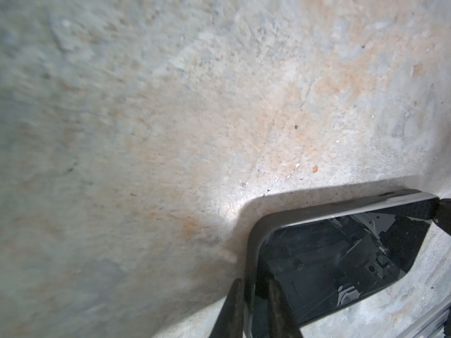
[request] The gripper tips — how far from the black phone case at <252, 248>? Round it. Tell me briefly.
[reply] Estimated at 2 centimetres.
